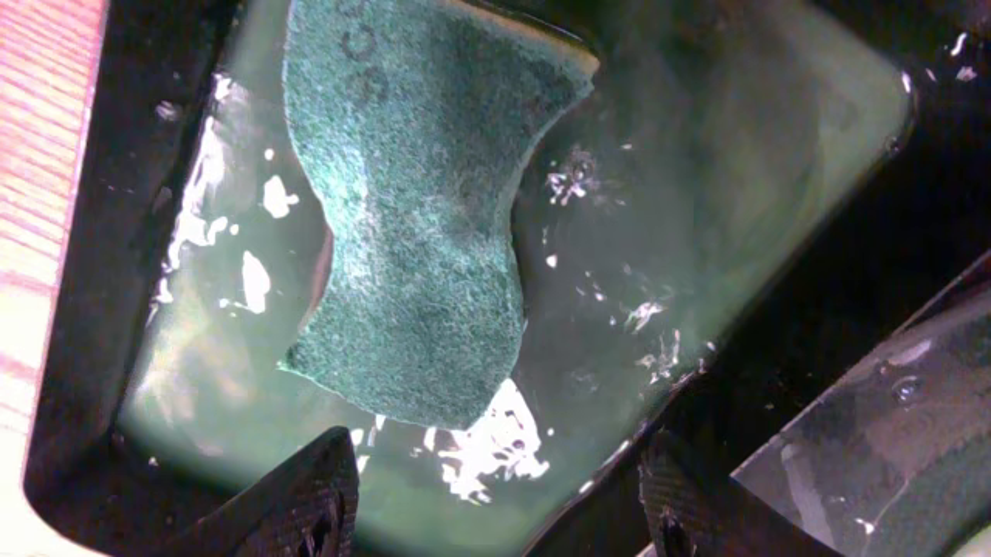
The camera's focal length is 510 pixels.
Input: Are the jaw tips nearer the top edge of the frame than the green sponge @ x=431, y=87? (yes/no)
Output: No.
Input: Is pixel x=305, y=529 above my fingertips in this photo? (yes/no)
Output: No.
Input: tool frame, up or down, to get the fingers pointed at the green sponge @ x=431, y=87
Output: up
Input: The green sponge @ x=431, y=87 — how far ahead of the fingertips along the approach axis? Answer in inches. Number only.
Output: 2.2
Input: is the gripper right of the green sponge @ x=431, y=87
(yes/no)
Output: Yes.
